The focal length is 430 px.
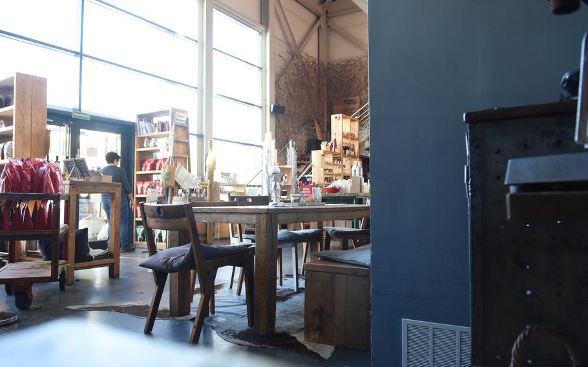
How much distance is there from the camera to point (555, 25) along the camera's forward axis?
1414mm

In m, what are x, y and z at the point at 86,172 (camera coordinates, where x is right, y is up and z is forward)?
(-2.18, 0.12, 4.53)

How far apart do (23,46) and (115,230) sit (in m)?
4.00

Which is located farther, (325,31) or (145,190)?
(325,31)

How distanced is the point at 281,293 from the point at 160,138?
492 cm

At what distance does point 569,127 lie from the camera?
102 cm

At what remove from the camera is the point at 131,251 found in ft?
21.9

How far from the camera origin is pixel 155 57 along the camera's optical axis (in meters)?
8.74

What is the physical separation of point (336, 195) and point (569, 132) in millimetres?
4697

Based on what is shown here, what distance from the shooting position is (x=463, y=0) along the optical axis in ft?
5.20

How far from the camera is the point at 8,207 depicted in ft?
9.87

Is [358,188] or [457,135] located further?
[358,188]

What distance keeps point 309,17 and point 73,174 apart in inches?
426

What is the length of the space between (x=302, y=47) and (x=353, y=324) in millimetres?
12187

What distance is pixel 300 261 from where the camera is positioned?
5520 millimetres

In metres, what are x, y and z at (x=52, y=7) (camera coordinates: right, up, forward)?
(-3.88, 2.82, 6.93)

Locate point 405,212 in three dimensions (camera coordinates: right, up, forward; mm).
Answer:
(437, -113, 1695)

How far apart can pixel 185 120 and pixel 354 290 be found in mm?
5781

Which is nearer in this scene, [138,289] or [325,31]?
[138,289]

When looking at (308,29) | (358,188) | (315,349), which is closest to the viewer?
(315,349)

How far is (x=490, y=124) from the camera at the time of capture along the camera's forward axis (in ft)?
3.67

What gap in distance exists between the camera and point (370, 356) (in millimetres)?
2012

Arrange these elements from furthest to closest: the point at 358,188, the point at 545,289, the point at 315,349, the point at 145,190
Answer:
the point at 145,190
the point at 358,188
the point at 315,349
the point at 545,289
